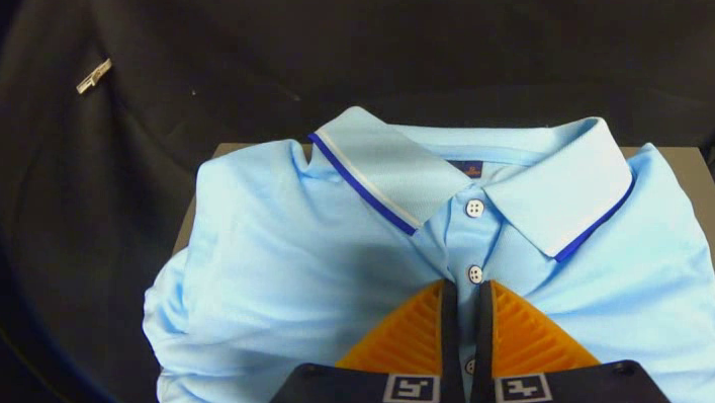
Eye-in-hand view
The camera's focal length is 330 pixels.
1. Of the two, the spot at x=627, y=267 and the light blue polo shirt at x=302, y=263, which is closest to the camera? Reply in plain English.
In this photo, of the spot at x=627, y=267 and the light blue polo shirt at x=302, y=263, the one closer to the camera is the spot at x=627, y=267.
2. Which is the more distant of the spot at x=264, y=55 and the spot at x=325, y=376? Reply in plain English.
Of the spot at x=264, y=55 and the spot at x=325, y=376, the more remote from the camera is the spot at x=264, y=55.
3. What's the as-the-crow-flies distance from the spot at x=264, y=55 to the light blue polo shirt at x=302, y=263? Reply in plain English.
The straight-line distance between the spot at x=264, y=55 and the light blue polo shirt at x=302, y=263 is 23.3 in.
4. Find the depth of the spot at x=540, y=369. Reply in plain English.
The z-distance from the camera to the spot at x=540, y=369 is 2.9 in.
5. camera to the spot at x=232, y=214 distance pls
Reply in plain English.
The distance from the camera to the spot at x=232, y=214 is 8.1 in.
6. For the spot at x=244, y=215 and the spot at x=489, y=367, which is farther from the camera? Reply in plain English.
Between the spot at x=489, y=367 and the spot at x=244, y=215, the one that lies farther from the camera is the spot at x=244, y=215.
